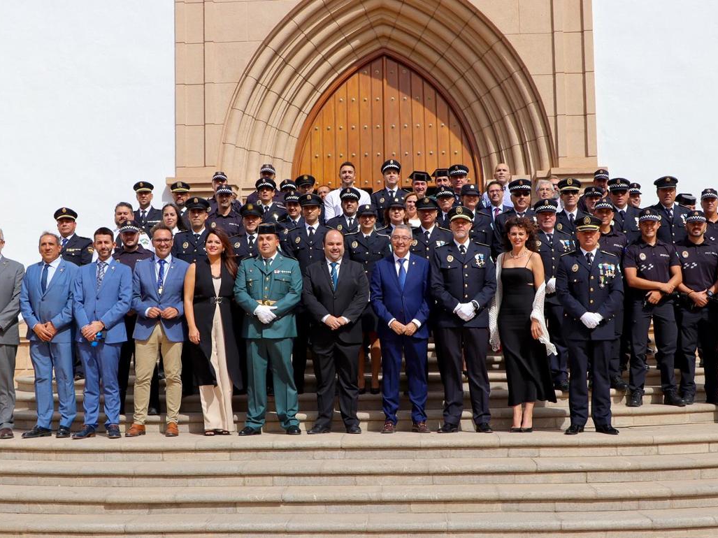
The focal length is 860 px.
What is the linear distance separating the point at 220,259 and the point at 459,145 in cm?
429

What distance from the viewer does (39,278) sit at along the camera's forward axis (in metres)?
6.79

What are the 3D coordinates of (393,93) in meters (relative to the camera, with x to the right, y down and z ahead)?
(0.41, -2.10, 10.26)

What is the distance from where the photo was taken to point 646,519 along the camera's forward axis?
5.19 m

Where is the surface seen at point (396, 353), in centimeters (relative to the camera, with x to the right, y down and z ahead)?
(29, 64, 653)

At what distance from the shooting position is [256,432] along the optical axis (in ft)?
21.4

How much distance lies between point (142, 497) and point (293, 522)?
1.05 metres

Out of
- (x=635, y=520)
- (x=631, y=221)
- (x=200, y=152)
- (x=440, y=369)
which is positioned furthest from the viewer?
(x=200, y=152)

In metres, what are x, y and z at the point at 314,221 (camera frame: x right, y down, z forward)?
(-0.40, -0.42, 7.63)

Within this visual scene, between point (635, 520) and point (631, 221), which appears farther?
point (631, 221)

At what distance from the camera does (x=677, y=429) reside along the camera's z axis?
21.0ft

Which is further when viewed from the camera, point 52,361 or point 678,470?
point 52,361

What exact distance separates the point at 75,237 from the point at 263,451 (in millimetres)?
3201

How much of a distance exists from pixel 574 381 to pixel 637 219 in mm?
2110

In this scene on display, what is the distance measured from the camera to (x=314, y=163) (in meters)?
10.3

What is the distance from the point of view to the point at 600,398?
6279 millimetres

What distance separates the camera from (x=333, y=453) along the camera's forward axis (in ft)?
19.7

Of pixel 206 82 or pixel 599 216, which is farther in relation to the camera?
pixel 206 82

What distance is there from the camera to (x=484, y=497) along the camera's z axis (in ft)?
17.9

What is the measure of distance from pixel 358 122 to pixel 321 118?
452mm

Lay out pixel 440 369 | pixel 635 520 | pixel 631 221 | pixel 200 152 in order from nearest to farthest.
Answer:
pixel 635 520
pixel 440 369
pixel 631 221
pixel 200 152

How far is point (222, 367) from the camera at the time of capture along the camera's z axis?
6.66 m

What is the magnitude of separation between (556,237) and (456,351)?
4.86 feet
